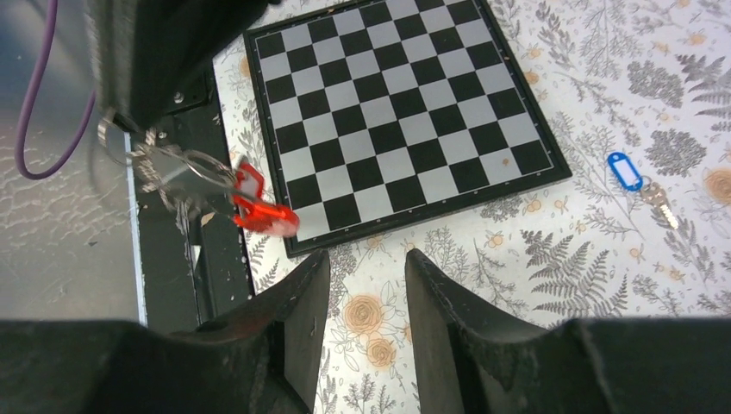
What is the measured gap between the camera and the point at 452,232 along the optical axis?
0.41 meters

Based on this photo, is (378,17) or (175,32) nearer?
(175,32)

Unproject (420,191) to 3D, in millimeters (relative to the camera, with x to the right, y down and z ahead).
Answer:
(55, -22, 405)

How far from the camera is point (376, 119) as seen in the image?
43.5cm

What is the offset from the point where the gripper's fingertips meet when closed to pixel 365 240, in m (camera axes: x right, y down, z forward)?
(-0.004, 0.014, 0.266)

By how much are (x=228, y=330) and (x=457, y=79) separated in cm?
43.4

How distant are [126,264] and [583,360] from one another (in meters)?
0.50

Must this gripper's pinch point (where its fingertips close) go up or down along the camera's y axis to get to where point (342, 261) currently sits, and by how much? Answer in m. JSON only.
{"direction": "down", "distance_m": 0.037}

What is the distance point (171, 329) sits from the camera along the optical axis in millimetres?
402

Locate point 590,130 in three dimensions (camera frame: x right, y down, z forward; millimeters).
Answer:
(258, -94, 430)

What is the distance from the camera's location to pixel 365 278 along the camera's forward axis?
40.3 cm

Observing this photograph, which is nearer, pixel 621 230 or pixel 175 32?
pixel 175 32

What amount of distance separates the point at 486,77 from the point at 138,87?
39.6 cm

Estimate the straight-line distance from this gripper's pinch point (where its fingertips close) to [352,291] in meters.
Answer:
0.26

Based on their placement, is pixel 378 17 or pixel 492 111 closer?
pixel 492 111

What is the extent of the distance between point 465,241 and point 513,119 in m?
0.15

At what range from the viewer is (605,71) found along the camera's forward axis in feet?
1.48

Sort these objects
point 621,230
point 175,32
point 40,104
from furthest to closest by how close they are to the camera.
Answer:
1. point 40,104
2. point 621,230
3. point 175,32

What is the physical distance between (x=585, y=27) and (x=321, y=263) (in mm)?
520

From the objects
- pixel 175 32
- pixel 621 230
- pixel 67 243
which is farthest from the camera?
pixel 67 243

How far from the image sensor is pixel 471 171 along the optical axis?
407 mm

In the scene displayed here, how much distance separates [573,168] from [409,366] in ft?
0.93

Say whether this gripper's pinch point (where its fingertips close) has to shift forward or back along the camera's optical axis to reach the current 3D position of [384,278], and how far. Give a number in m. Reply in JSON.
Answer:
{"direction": "forward", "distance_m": 0.252}

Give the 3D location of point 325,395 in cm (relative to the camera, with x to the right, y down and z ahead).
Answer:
(-4.4, 18.4, 37.1)

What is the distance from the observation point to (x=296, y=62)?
0.47 m

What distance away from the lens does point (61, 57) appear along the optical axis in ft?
1.76

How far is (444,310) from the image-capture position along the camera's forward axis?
8.5 centimetres
